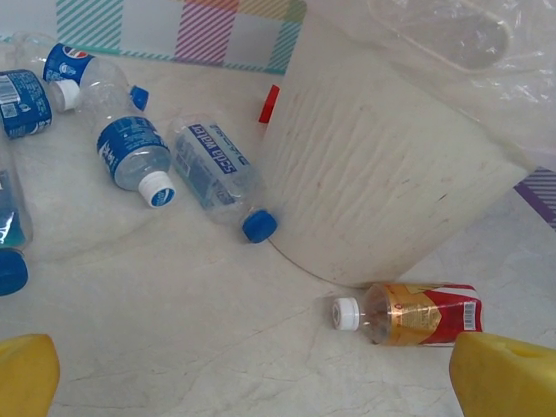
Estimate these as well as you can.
- Is the claw right of the blue cap @ (x=1, y=268)?
- Yes
- The blue label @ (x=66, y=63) is where the blue cap @ (x=1, y=268) needs to go. Does it have to move closer to the camera or farther from the camera?
- Farther
- Which way — left or right — should the gripper slide to line up with the blue label?
- Left
- Looking from the blue label in the image, is the blue cap @ (x=1, y=268) up or down?
- Down
